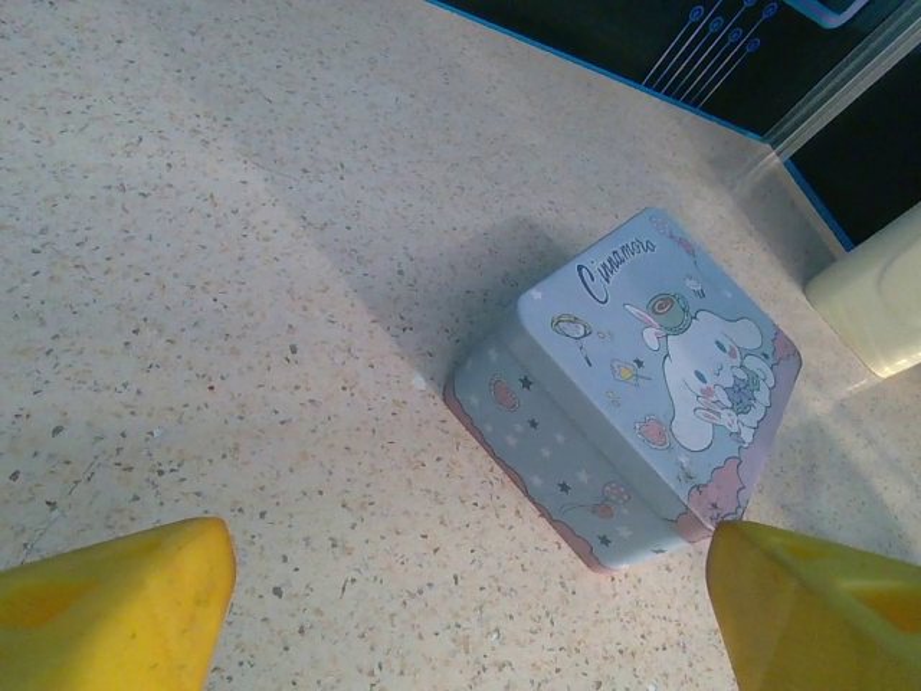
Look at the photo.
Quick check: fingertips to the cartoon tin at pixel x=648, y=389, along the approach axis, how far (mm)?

141 millimeters

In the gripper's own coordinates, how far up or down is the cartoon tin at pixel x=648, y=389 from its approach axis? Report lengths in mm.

54 millimeters down

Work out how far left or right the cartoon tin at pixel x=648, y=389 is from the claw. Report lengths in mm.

77 millimeters to the right

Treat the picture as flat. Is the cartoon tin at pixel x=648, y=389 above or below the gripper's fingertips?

above

